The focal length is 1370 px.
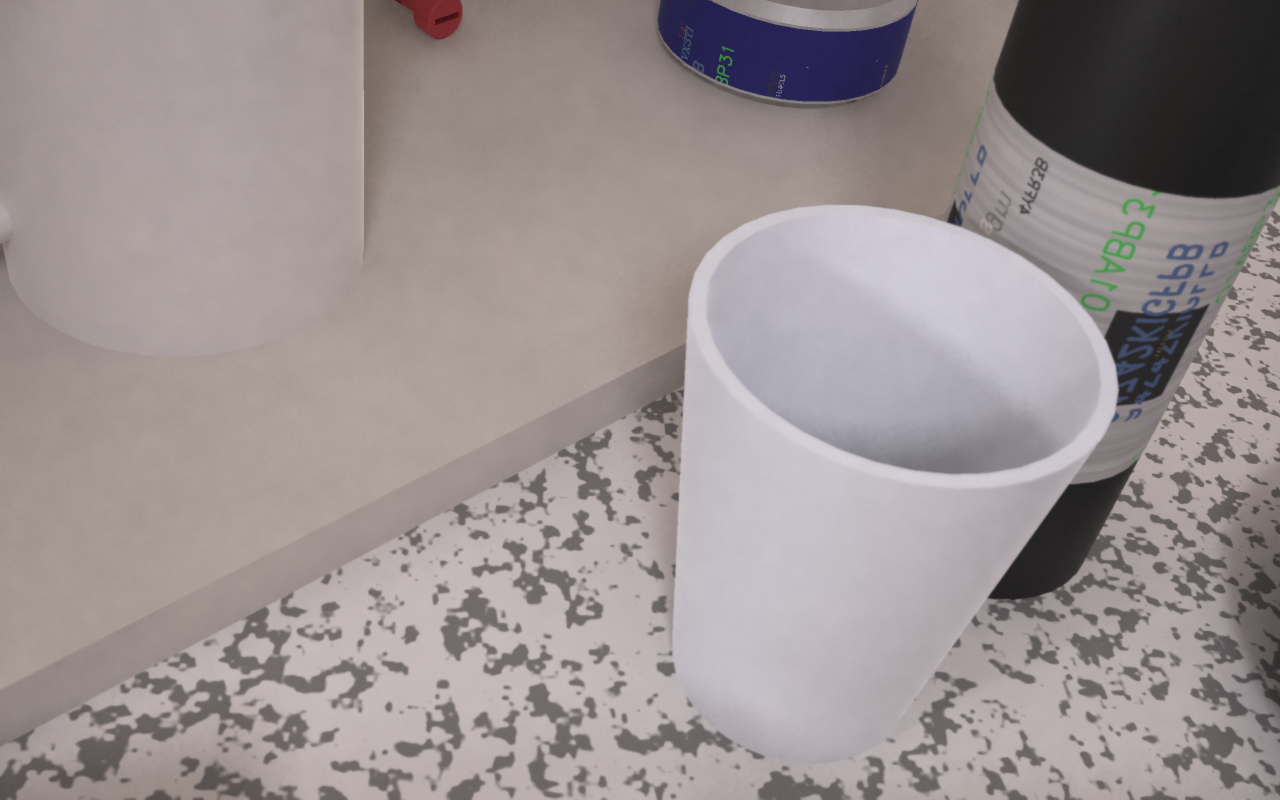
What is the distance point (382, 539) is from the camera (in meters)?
0.312

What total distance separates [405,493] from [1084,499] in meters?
0.151

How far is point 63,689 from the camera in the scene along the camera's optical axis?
0.874 ft

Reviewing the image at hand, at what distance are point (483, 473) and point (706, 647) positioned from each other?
0.079 m

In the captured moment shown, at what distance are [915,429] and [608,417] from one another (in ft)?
0.294

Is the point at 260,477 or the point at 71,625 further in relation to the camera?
the point at 260,477

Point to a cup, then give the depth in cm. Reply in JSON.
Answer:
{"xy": [832, 534], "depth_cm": 22.6}

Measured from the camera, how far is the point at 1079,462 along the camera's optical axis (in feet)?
0.736

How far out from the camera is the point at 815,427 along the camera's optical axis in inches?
11.65

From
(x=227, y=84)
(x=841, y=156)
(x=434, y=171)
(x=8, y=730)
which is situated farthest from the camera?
(x=841, y=156)

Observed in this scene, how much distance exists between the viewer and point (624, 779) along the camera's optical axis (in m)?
0.276

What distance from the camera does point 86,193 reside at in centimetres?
29.5

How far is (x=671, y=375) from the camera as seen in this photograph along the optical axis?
1.179 ft

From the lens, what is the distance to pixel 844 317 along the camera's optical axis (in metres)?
0.280

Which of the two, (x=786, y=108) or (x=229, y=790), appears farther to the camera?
(x=786, y=108)

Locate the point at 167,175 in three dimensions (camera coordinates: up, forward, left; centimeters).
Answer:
(4.8, 29.2, 10.1)

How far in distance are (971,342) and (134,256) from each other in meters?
0.182

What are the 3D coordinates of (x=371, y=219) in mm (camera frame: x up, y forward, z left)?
(49, 376, 74)
